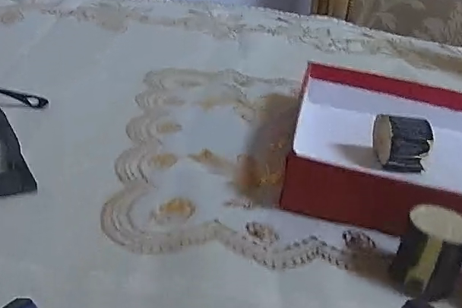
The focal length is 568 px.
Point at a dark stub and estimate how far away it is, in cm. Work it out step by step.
Pixel: (403, 143)
Edge pixels: (372, 141), (431, 147)
Apparent size = √((431 - 372)² + (147 - 141)²) = 59 px
Physical size ≈ 4.0 cm
Depth = focal length · physical size / apparent size = 568 · 4.0 / 59 = 38.5 cm
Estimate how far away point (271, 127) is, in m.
0.407
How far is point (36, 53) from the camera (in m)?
0.500
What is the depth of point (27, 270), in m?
0.237
